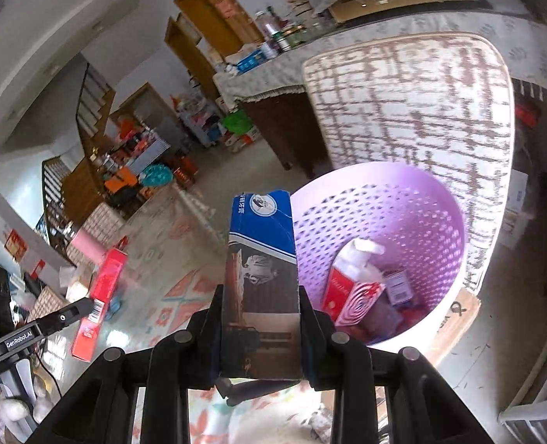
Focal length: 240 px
Input: Camera-to-red-and-white box at column 352, row 291 range? (in mm)
Output: 301 millimetres.
Input: Can you tell how far the spot at column 358, row 254 is from the camera? (in mm)
Output: 316 millimetres.
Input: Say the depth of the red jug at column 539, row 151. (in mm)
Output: Not in the image.
Input: Point to a purple basket, then give the depth in mm.
Output: column 438, row 218, 212 millimetres
